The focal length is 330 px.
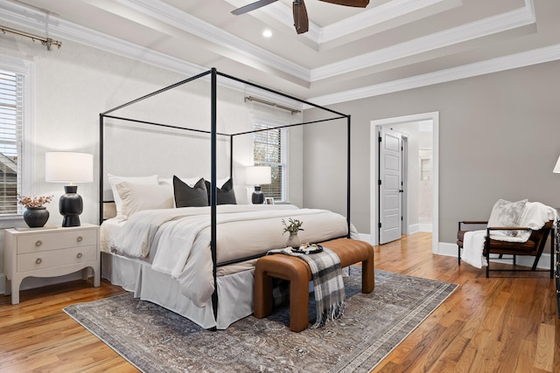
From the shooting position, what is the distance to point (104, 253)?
3.53m

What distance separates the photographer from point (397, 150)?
630 cm

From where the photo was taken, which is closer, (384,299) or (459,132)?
(384,299)

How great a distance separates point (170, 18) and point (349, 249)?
3.03 meters

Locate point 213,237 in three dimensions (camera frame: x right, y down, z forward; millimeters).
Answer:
(-458, 347, 2279)

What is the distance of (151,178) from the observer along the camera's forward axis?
396 centimetres

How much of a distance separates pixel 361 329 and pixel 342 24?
3.63 metres

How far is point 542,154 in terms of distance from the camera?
160 inches

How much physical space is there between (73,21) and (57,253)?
232 cm

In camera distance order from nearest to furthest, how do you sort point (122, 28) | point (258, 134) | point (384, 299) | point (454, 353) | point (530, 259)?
point (454, 353) < point (384, 299) < point (122, 28) < point (530, 259) < point (258, 134)

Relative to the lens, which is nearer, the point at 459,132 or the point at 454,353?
the point at 454,353

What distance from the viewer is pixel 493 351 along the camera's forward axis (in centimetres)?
205

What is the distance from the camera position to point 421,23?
12.5 ft

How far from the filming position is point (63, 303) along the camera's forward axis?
2.84 m

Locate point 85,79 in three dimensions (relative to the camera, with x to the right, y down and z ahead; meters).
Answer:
(-2.11, -1.16, 3.62)

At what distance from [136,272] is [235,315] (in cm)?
114

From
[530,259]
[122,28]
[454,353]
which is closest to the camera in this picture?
[454,353]

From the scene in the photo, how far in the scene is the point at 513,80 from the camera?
4270 mm

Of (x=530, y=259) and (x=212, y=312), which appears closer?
(x=212, y=312)

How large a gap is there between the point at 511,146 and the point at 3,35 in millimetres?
5717

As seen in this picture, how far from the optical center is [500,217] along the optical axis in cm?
402

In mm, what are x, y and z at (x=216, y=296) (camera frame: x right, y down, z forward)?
(-437, 760, 2299)

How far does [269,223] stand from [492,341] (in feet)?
5.80
